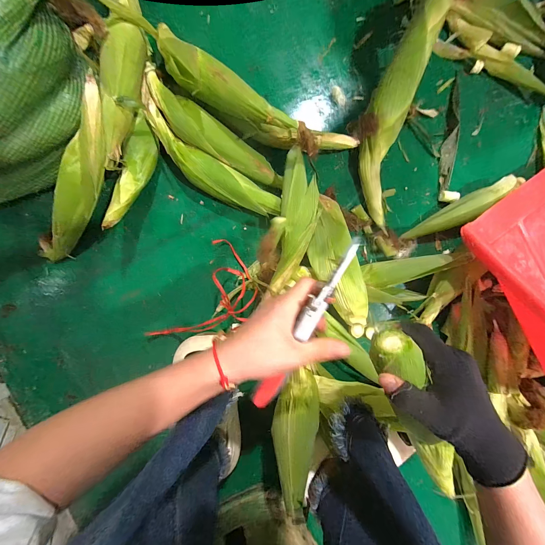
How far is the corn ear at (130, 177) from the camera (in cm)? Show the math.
Opposite edges: (141, 111), (108, 228)
Real span ≈ 22.5 cm
Span in the image = √((141 − 108)² + (228 − 111)²) = 122 px
Focal length ≈ 260 px
Depth = focal length × real span / span in the image = 260 × 22.5 / 122 = 48.0 cm
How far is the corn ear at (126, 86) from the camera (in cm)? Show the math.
Opposite edges: (116, 22), (115, 166)
Real span ≈ 25.5 cm
Span in the image = √((116 − 115)² + (166 − 22)²) = 144 px
Depth = focal length × real span / span in the image = 260 × 25.5 / 144 = 46.0 cm
